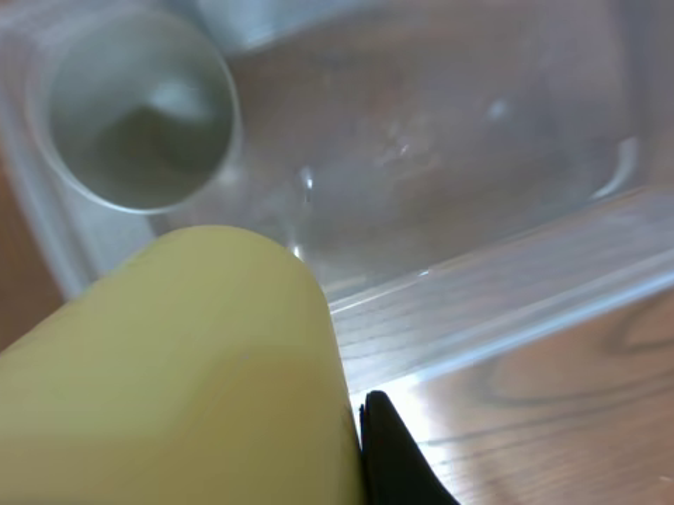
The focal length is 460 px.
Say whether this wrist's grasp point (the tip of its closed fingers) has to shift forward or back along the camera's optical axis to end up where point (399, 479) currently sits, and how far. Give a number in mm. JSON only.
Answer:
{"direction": "back", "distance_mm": 35}

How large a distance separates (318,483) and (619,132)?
29.8cm

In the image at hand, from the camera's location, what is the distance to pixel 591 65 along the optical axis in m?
0.268

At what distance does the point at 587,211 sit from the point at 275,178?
195 mm

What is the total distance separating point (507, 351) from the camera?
0.973 ft

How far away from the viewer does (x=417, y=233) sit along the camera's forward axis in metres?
0.278

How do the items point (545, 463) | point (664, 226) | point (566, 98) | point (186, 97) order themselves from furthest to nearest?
point (545, 463) > point (664, 226) > point (566, 98) > point (186, 97)

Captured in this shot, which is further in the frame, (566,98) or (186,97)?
(566,98)

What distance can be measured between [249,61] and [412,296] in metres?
0.167

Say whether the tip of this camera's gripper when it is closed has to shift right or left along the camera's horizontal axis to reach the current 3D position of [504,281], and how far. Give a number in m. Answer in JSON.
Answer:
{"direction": "right", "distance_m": 0.106}

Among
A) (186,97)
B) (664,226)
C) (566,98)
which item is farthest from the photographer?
(664,226)

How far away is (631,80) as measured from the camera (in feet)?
0.890

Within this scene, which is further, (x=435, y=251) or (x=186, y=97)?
(x=435, y=251)

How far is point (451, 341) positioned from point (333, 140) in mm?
146

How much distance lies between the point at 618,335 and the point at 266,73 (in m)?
0.280

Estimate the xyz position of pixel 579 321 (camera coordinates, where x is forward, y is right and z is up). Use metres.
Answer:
(0.297, 0.160, -0.046)

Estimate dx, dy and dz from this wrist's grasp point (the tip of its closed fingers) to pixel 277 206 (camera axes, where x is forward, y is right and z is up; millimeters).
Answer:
(173, -35, 60)

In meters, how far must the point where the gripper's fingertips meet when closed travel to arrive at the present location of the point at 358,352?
0.196

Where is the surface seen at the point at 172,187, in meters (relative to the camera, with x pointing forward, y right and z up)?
(0.249, -0.090, 0.036)

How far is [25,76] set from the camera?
246 mm

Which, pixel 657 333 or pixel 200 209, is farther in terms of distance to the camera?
pixel 657 333

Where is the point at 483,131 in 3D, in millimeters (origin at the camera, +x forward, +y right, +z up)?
(269, 87, 72)

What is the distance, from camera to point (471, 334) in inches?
11.51

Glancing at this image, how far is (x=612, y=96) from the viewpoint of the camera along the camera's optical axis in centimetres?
27.2

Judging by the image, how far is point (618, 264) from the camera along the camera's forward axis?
0.292 m

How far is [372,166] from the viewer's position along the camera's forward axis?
0.880ft

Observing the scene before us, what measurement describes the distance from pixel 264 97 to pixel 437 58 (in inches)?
3.98
